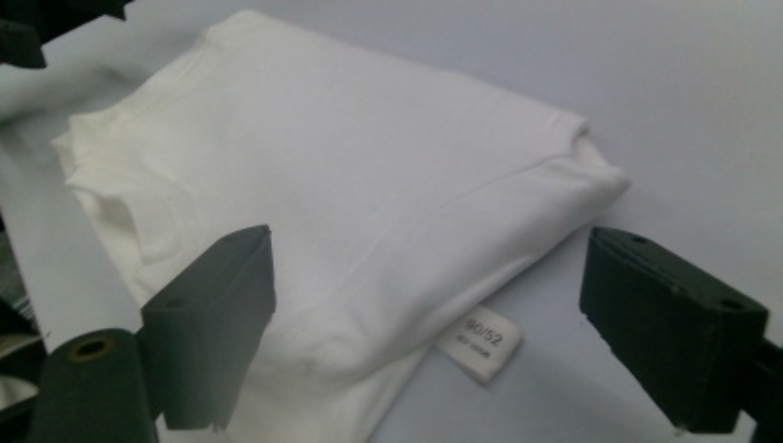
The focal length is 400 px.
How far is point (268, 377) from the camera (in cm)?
14.3
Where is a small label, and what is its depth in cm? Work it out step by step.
Position in the image: (479, 342)
Endpoints: (460, 365), (503, 316)
Size in the image = sqrt((503 - 460)^2 + (365 - 316)^2) = 65 px
True size: about 2.2 cm
Distance = focal length * true size / size in the image = 400 * 2.2 / 65 = 13.5 cm
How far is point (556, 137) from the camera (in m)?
0.160
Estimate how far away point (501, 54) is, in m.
0.231
